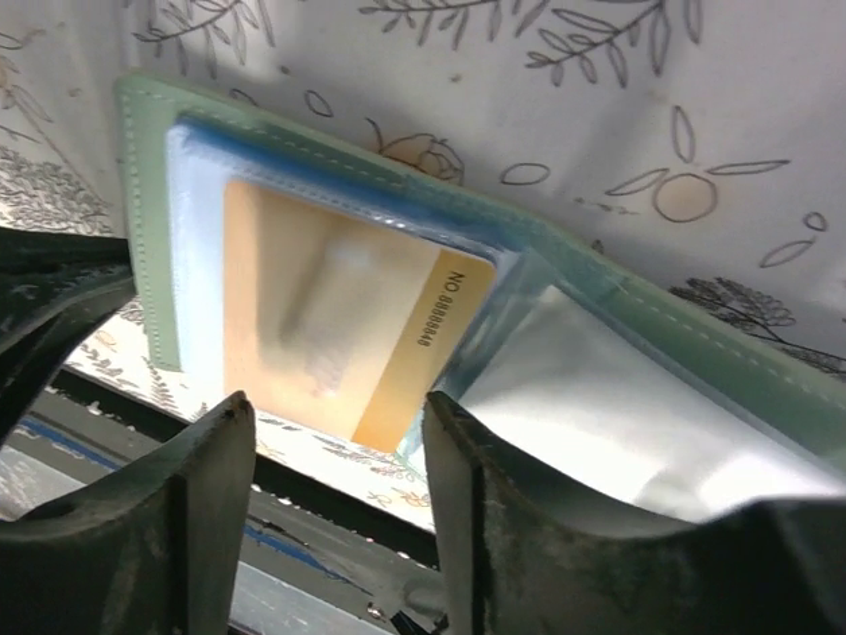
[INFO] the sage-green card holder at (845, 428) lateral position vs fingertips (cm; positive means left): -9.7
